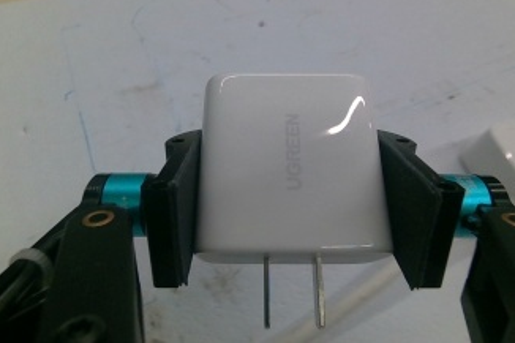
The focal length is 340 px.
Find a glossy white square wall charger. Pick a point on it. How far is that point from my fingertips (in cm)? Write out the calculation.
Where the fingertips would meet: pixel (285, 176), depth: about 11.4 cm
Glossy white square wall charger: pixel (291, 196), depth: about 9.2 cm
Forward = object depth - fingertip depth = 9.2 - 11.4 = -2.2 cm
Right of the fingertips: about 0.0 cm
Down from the fingertips: about 0.4 cm
Distance = sqrt(forward^2 + right^2 + down^2) = sqrt((-2.2)^2 + 0.0^2 + 0.4^2) = 2.2 cm
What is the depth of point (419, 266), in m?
0.079
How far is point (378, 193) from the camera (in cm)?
9.4
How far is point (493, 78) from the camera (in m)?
0.253
